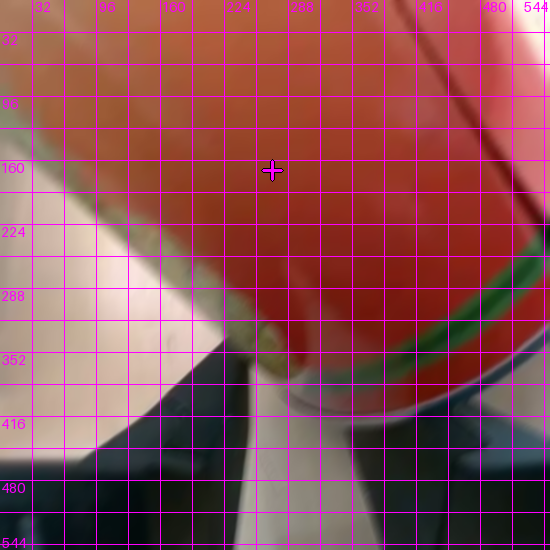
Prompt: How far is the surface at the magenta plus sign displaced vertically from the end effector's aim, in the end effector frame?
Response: Shift 4.7 cm up to line up.

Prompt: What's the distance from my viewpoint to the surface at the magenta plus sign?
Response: 5.7 cm.

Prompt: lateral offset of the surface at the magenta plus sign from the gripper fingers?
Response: About 0.9 cm to the left, I think.

